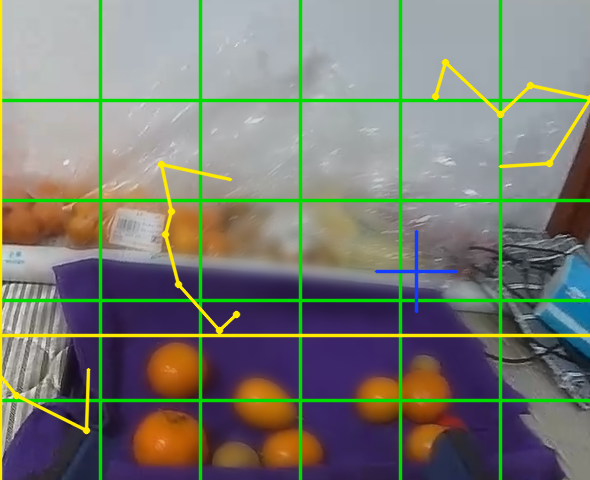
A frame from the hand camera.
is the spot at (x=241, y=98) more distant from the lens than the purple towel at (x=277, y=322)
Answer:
yes
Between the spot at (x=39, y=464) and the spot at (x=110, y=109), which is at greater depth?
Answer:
spot at (x=110, y=109)
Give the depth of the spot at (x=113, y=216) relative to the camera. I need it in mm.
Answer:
482
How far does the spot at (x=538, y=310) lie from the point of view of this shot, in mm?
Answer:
504
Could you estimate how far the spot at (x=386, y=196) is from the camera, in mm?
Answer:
543
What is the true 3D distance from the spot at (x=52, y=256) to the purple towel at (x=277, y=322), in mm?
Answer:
207
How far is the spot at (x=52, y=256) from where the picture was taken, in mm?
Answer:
407
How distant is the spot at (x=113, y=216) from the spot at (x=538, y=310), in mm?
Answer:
456
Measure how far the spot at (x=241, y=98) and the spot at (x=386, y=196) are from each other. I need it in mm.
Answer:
184
